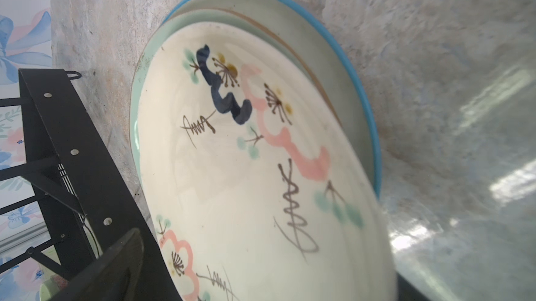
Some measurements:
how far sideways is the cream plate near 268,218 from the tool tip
Around 1.7 centimetres to the right.
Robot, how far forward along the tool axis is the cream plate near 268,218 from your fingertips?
1.6 centimetres along the approach axis.
